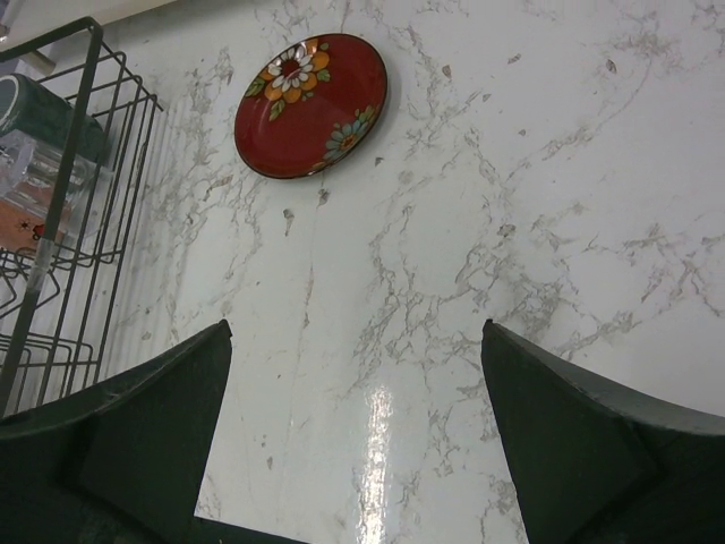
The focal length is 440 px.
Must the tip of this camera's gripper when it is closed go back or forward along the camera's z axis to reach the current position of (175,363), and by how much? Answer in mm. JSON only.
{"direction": "back", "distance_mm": 42}

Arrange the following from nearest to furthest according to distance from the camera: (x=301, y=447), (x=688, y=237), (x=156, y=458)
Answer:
(x=156, y=458)
(x=688, y=237)
(x=301, y=447)

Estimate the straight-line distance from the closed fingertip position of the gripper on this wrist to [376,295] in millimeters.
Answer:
197

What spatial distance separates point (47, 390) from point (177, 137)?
29.9 cm

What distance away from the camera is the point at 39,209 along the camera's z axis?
0.42 metres

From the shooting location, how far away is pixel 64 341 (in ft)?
1.49

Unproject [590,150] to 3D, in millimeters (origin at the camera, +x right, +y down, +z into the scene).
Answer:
(167, -89, 318)

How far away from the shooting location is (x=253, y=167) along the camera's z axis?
16.07 inches

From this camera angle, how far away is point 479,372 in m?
0.30

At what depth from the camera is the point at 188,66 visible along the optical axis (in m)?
0.53

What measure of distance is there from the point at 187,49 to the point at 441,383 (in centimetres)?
50.4

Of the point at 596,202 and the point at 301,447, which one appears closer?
the point at 596,202

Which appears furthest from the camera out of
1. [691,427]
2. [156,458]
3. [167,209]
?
[167,209]

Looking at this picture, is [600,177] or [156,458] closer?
[156,458]

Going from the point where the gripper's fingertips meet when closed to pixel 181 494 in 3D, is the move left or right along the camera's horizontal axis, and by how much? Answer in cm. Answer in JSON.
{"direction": "left", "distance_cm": 4.2}

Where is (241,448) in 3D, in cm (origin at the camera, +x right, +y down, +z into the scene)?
(-9.4, 13.8, 34.8)

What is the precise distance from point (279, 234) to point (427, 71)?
0.20 metres

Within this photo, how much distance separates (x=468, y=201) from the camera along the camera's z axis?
1.120ft

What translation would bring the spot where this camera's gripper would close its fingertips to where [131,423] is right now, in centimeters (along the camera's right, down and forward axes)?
(-4.3, 0.9, -6.3)

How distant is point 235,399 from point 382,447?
0.13 m

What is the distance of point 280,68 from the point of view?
44.6 centimetres

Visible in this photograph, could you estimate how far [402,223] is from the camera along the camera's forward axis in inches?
14.03

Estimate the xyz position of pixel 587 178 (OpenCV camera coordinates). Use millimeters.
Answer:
(161, -67, 313)

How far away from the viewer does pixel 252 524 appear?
0.33 metres

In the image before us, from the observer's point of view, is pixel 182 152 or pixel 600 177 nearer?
pixel 600 177

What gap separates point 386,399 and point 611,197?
0.21m

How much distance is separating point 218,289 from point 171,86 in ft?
0.94
